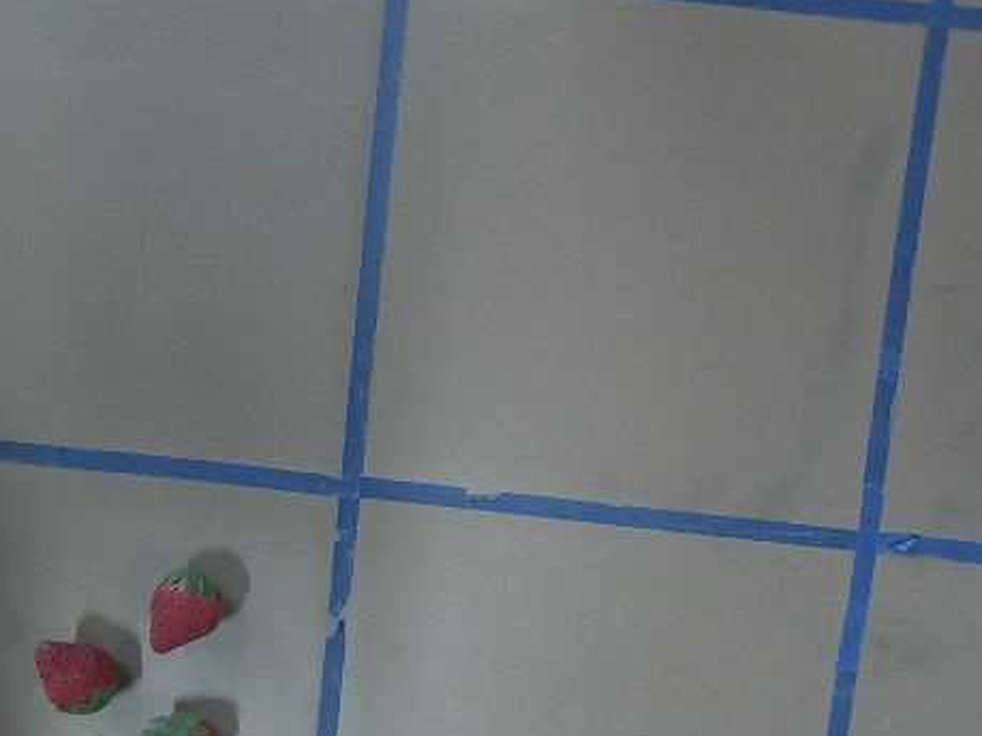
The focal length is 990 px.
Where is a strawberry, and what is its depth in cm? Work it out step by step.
Pixel: (80, 677)
Opposite edges: (62, 642), (95, 709)
Size in pixels = √((95 − 62)² + (709 − 642)²) = 75 px
Physical size ≈ 3.4 cm
Distance = focal length × physical size / size in pixels = 990 × 3.4 / 75 = 44.9 cm
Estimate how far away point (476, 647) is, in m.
0.472
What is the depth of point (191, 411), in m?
0.462
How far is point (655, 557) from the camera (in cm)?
46.7
